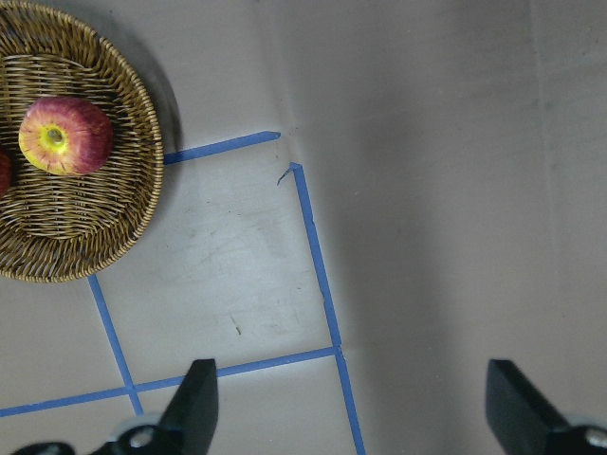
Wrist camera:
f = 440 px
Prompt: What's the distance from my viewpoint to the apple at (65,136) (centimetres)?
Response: 36.3 centimetres

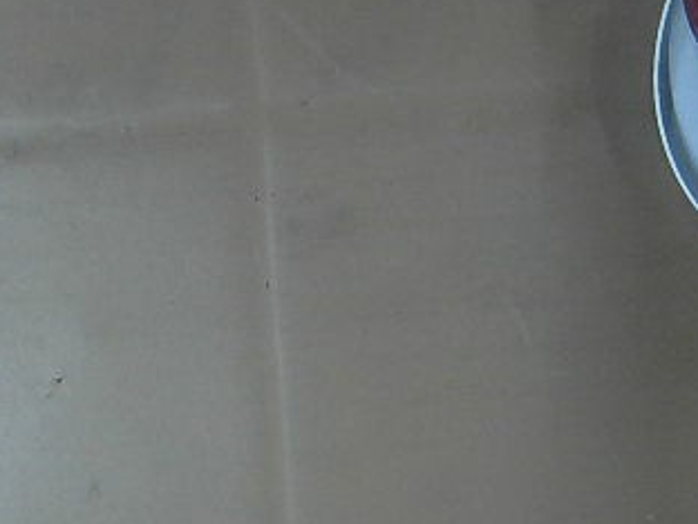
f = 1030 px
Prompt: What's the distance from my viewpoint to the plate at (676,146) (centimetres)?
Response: 43.7 centimetres

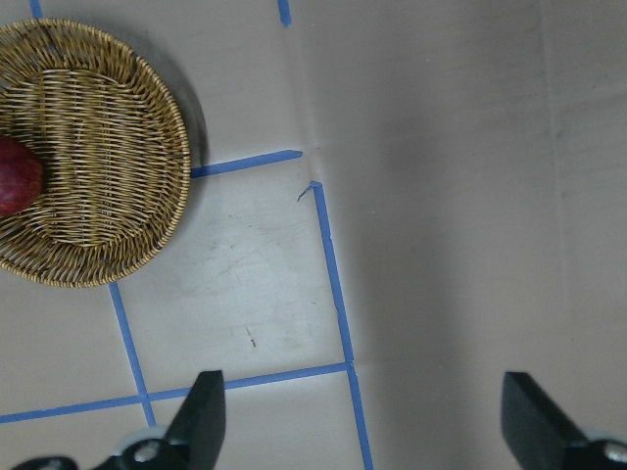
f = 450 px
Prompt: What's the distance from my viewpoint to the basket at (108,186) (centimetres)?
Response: 45.7 centimetres

